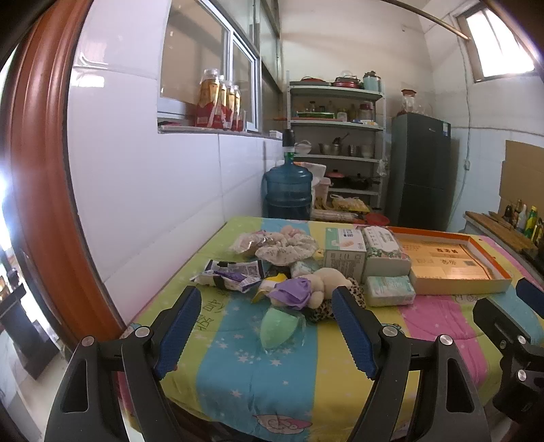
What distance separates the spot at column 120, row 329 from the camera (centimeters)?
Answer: 23.8 centimetres
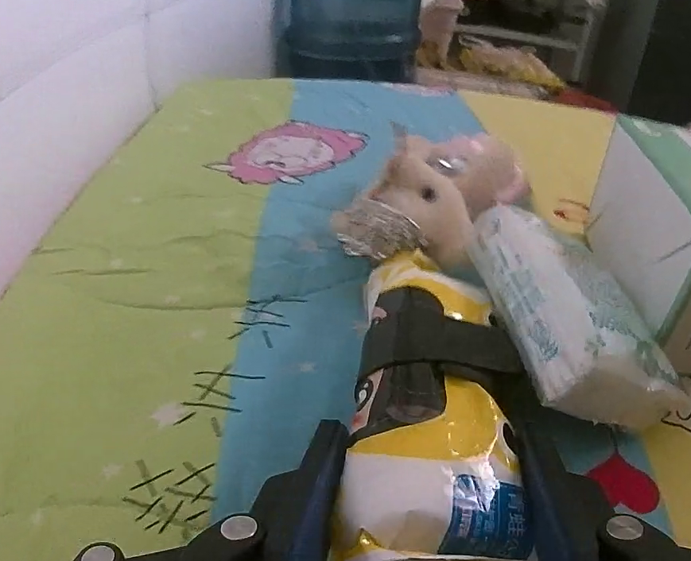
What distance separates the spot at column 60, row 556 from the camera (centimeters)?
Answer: 10.5 centimetres
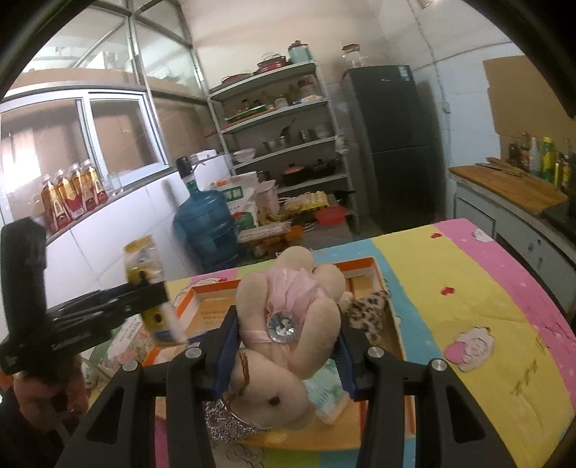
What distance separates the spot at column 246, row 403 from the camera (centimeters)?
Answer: 7.8 centimetres
